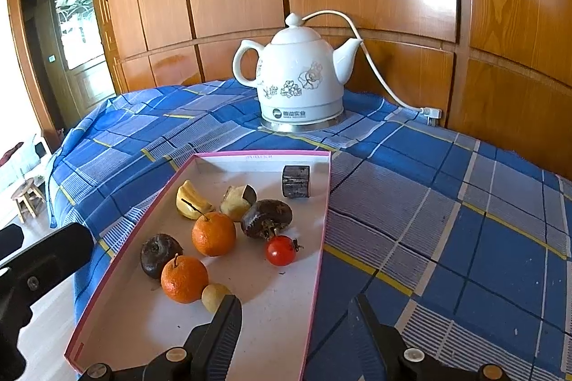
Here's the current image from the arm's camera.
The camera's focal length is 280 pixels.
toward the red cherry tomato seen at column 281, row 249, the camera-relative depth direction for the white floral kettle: closer
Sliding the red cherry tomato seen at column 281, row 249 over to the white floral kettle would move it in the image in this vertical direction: up.
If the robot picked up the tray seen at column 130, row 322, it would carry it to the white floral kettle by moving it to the right in the frame.
